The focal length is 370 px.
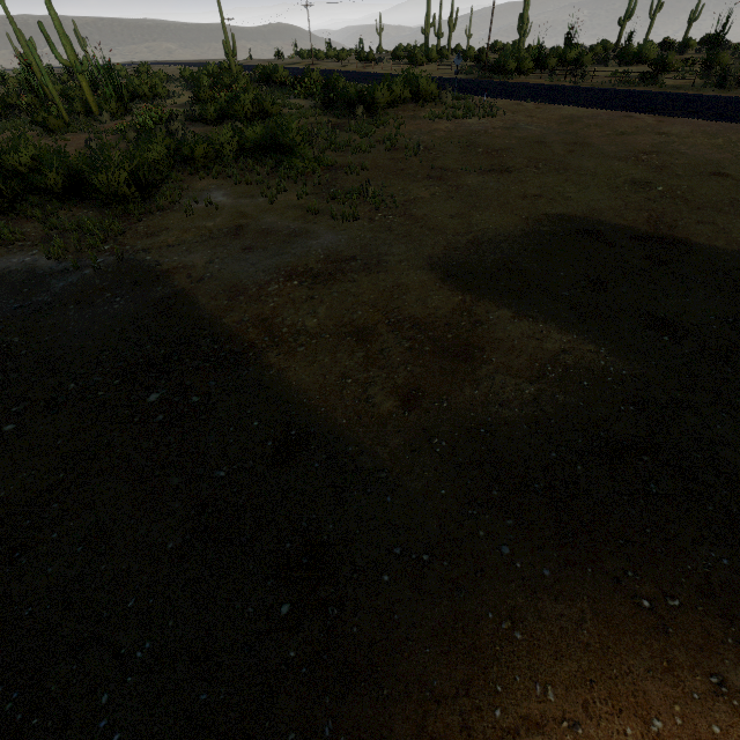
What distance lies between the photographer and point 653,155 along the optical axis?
1436cm

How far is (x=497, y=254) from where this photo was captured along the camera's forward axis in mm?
8945

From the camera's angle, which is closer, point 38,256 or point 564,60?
point 38,256

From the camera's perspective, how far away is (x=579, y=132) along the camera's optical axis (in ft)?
58.4

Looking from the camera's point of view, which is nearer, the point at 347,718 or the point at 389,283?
the point at 347,718

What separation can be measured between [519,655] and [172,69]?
4196 inches

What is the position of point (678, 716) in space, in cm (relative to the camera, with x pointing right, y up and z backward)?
(236, -265, -284)

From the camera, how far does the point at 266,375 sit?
243 inches

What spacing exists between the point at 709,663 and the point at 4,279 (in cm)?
1473

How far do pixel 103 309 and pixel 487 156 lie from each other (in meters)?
15.3

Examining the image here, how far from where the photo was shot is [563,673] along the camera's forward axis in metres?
3.07

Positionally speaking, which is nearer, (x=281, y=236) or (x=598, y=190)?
(x=281, y=236)

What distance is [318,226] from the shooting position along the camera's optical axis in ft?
36.9

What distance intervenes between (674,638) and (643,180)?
1426cm

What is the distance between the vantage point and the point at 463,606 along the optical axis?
3.51 m

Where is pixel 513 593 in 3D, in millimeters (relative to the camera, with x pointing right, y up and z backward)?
(1386, -2154, -3562)

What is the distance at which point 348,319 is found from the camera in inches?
289

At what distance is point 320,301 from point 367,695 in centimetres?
643

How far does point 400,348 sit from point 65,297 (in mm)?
8041

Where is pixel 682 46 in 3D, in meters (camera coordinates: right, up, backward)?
(40.97, 42.33, -48.47)

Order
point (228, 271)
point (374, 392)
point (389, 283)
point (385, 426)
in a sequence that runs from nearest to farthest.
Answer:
point (385, 426) → point (374, 392) → point (389, 283) → point (228, 271)

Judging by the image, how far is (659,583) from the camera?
140 inches

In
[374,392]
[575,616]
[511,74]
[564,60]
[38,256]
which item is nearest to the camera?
[575,616]
